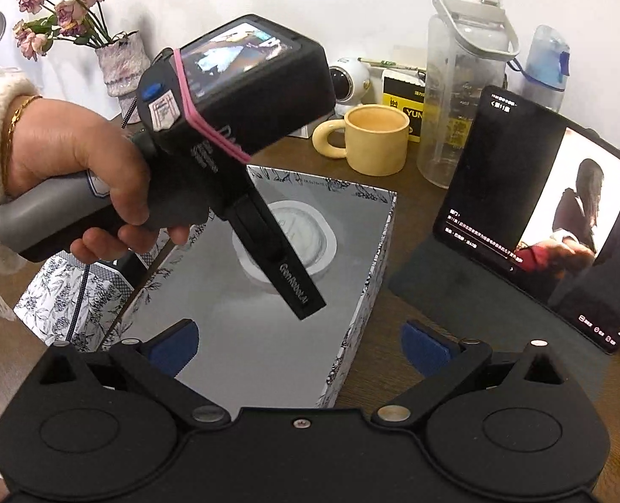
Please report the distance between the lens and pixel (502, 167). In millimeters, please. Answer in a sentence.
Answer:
Pixel (502, 167) has a depth from the camera of 277 millimeters.
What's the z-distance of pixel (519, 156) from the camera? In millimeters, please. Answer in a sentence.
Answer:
The range from the camera to pixel (519, 156) is 261 millimeters.
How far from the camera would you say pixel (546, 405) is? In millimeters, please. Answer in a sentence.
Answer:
Pixel (546, 405) has a depth from the camera of 48 millimeters.
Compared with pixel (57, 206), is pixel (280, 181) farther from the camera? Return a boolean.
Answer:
true
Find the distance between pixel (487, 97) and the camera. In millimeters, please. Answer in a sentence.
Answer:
The photo places pixel (487, 97) at a depth of 264 millimeters.
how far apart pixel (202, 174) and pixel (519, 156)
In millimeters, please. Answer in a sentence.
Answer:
In the real scene, pixel (202, 174) and pixel (519, 156) are separated by 302 millimeters, point to point.
